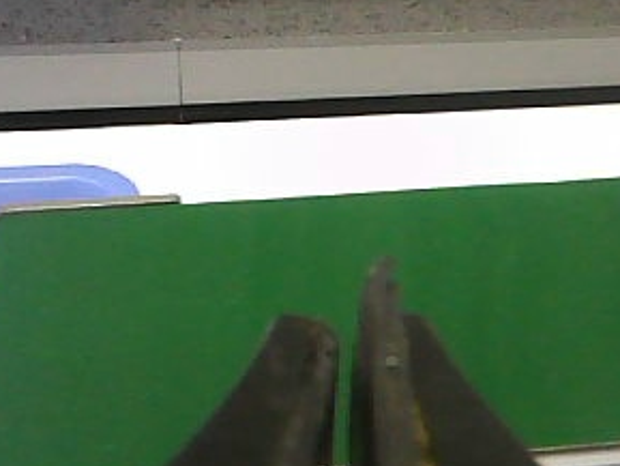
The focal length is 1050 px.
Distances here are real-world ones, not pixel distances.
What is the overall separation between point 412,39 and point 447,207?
0.633ft

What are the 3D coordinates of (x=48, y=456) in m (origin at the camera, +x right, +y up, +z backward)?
(-0.083, -0.070, -0.346)

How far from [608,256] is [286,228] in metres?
0.13

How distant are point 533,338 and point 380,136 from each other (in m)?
0.26

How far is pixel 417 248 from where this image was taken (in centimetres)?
43.0

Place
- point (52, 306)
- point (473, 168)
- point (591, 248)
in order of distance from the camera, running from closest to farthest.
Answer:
point (52, 306) → point (591, 248) → point (473, 168)

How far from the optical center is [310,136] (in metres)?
0.62

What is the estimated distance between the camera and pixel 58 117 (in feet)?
2.06

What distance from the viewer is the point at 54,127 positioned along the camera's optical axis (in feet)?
2.06

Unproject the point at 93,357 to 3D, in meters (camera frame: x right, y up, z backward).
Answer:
(-0.076, -0.043, -0.381)

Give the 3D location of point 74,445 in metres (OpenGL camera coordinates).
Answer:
(-0.075, -0.067, -0.349)

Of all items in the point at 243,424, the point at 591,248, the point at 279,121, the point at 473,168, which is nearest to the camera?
the point at 243,424

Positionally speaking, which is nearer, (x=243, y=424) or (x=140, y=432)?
(x=243, y=424)

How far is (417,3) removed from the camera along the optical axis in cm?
59.8

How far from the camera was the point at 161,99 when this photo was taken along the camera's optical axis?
24.59 inches

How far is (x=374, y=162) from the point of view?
1.974 ft

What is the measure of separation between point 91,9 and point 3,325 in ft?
0.81

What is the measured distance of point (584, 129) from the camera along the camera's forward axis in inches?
24.88

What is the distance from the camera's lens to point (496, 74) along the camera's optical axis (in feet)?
2.08

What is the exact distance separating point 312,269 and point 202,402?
0.08 m

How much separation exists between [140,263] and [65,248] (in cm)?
3.2

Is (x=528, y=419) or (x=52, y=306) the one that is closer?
(x=528, y=419)

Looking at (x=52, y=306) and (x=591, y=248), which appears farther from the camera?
(x=591, y=248)
